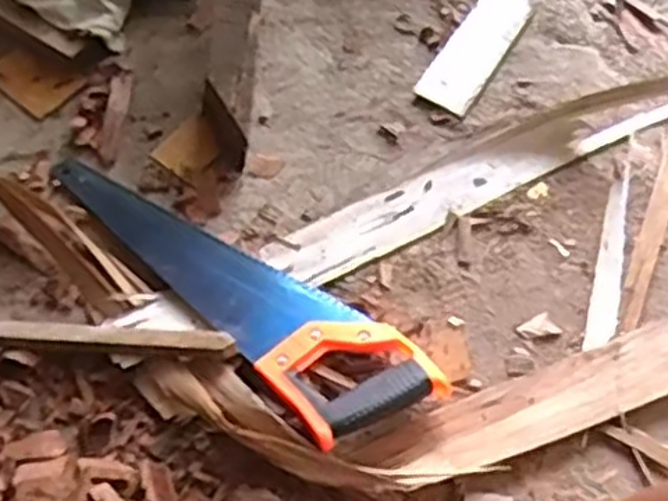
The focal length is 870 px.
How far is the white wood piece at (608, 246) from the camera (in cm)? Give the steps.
Edge pixels: (624, 164), (598, 348)
Physical size ~ 18.1 cm
Size in pixels = sqrt((624 - 598)**2 + (348 - 164)**2) = 186 px
Distance = focal length * physical size / size in pixels = 870 * 18.1 / 186 = 84.7 cm
